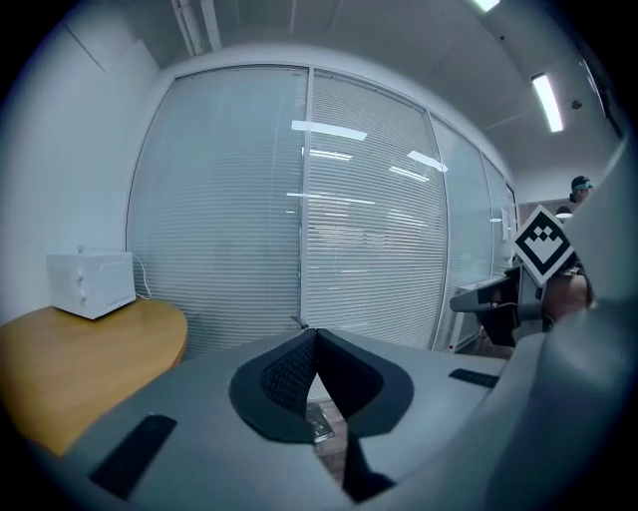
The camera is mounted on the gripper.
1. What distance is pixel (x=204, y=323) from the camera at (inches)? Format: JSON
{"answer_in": 22.0}
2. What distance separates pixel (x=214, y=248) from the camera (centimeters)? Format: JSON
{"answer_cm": 56.2}
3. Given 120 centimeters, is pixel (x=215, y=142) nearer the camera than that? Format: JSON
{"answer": true}
